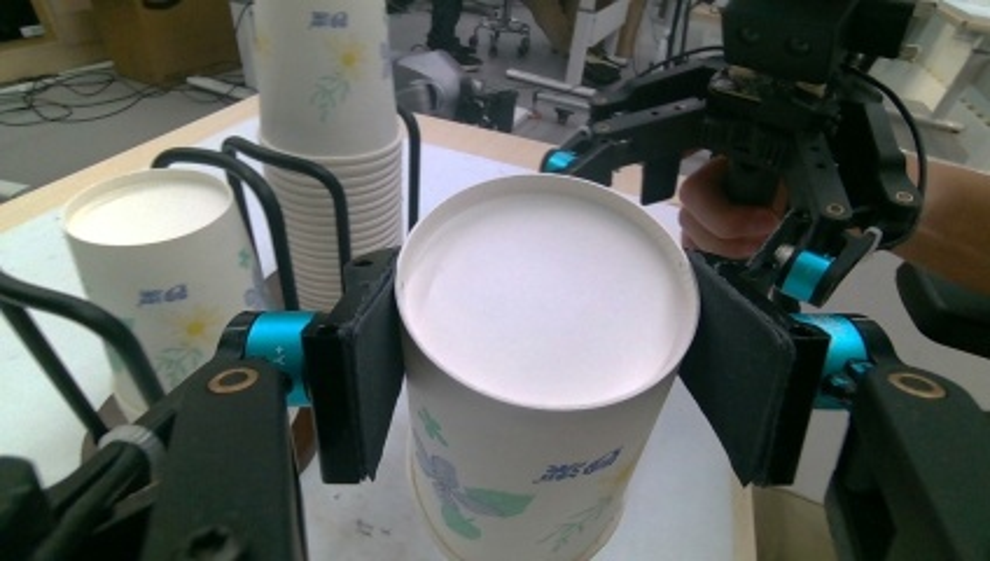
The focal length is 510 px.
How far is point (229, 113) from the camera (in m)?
0.597
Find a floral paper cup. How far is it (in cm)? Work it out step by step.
Location: (542, 375)
Edge pixels: (407, 368), (673, 368)
Apparent size = 673 - 407 = 266 px
Real size ≈ 4.5 cm
Distance from the camera = focal length * real size / apparent size = 510 * 4.5 / 266 = 8.6 cm
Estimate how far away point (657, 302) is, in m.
0.093
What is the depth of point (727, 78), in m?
0.210
